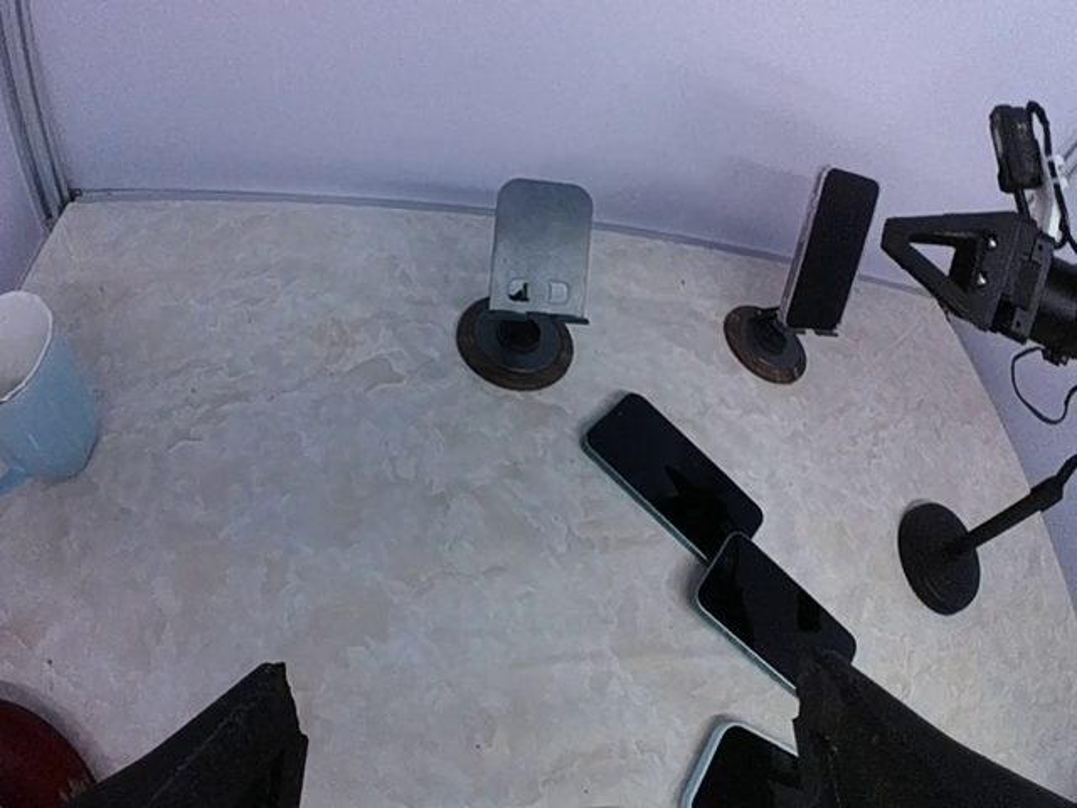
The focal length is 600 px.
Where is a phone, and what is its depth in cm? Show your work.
Location: (633, 441)
Endpoints: (606, 415), (729, 532)
Size in pixels = sqrt((729 - 606)**2 + (532 - 415)**2) = 170 px
Physical size ~ 12.8 cm
Distance = focal length * physical size / size in pixels = 600 * 12.8 / 170 = 45.2 cm
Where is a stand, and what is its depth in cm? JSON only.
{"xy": [768, 349], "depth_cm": 54.1}
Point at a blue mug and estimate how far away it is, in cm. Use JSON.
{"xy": [46, 403], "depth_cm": 24.9}
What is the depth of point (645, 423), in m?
0.450
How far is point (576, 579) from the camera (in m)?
0.377
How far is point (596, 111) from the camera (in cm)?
50.1
